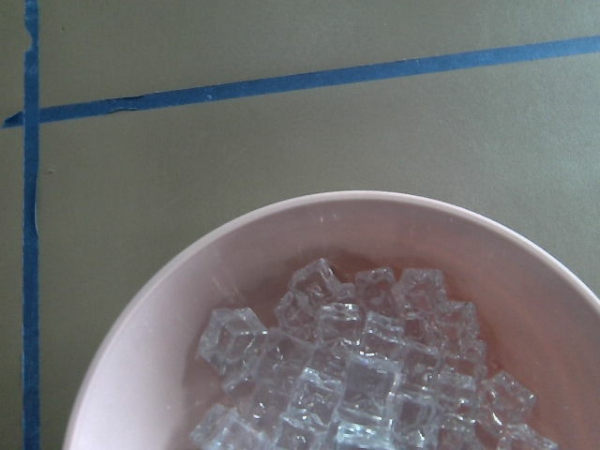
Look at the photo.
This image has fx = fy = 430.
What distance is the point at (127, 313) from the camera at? 15.2 centimetres
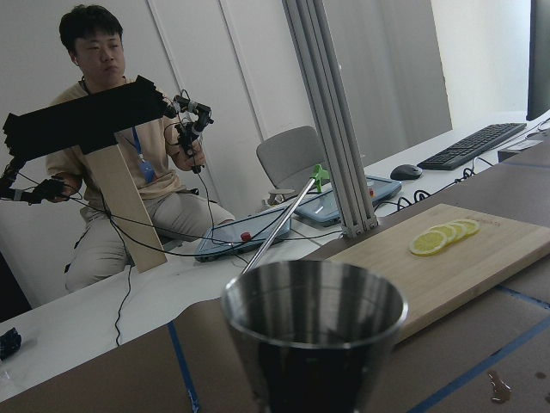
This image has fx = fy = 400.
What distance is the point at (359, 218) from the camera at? 76.6 centimetres
